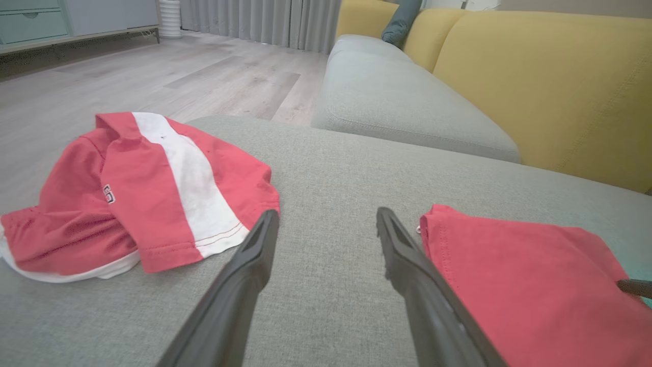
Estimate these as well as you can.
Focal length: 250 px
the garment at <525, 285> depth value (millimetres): 188
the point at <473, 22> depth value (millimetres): 1112
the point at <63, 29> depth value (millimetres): 1513
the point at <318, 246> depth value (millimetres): 223
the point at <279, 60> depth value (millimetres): 2604
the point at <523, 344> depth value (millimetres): 156
